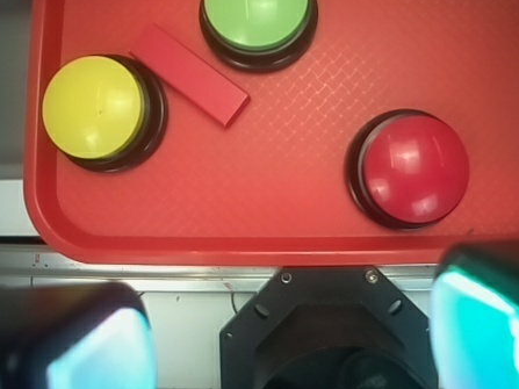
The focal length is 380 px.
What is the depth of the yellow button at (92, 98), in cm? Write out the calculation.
Physical size: about 7.0 cm
Edges: (92, 56), (92, 158)
Size in the image = 158 - 56 = 102 px
Distance from the camera = focal length * physical size / size in the image = 380 * 7.0 / 102 = 26.1 cm
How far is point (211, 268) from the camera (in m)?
0.276
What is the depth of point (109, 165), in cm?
26.2
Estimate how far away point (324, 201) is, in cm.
28.4
